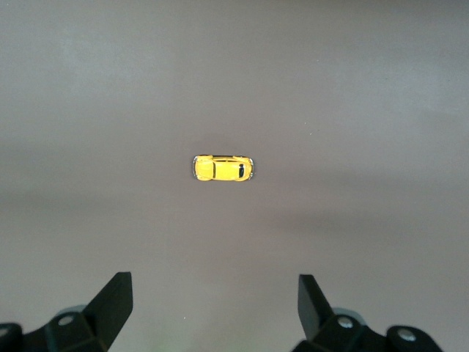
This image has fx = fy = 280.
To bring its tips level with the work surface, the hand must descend 39.4 centimeters.
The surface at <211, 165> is 3.4 centimeters above the work surface.
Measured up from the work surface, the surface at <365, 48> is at 0.0 centimeters.
